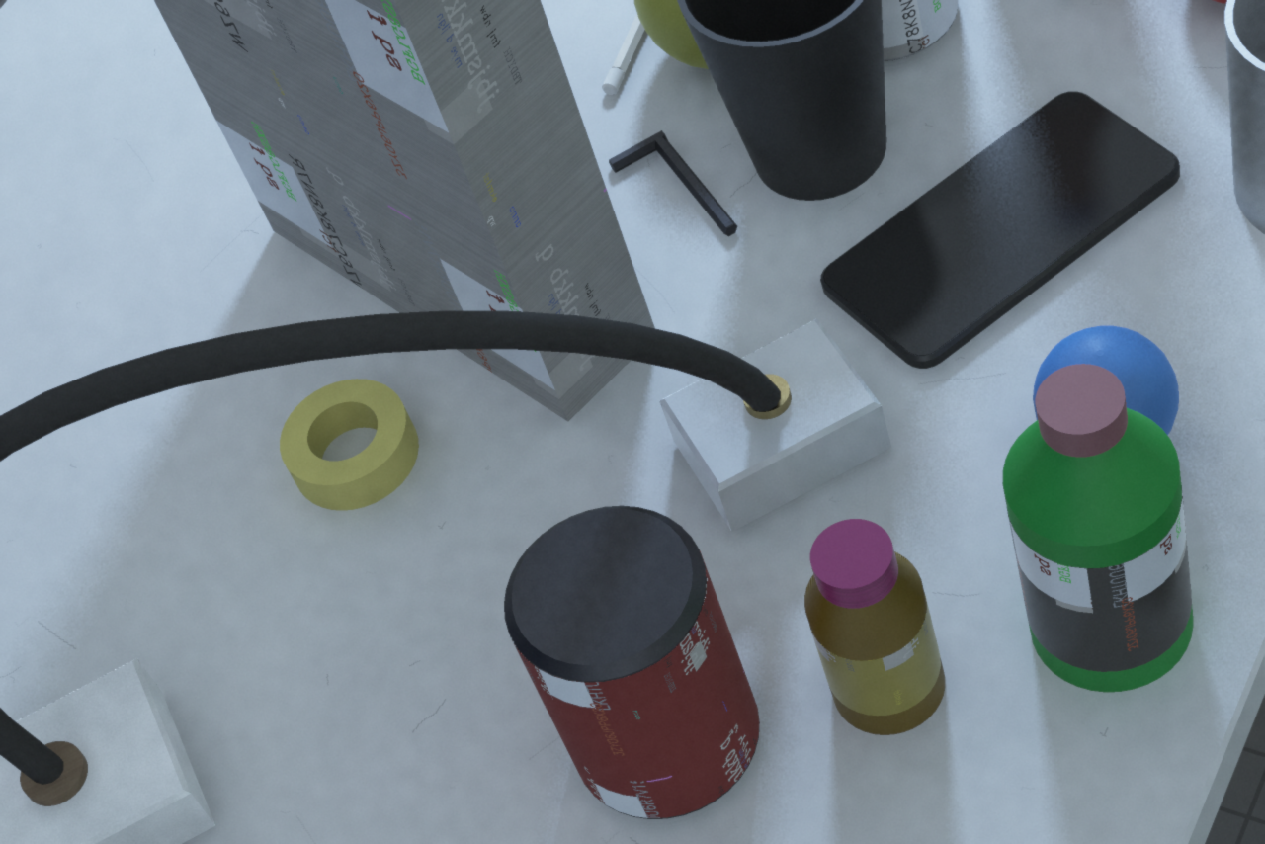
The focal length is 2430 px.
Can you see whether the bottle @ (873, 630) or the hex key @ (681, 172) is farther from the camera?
hex key
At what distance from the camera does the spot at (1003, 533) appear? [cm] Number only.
96.6
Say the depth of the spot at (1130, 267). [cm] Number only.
103.3
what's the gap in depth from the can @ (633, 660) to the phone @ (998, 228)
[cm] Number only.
21.3
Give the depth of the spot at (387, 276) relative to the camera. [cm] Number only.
108.7
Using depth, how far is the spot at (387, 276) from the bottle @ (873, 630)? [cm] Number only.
32.4
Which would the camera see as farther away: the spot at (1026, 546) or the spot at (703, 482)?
spot at (703, 482)
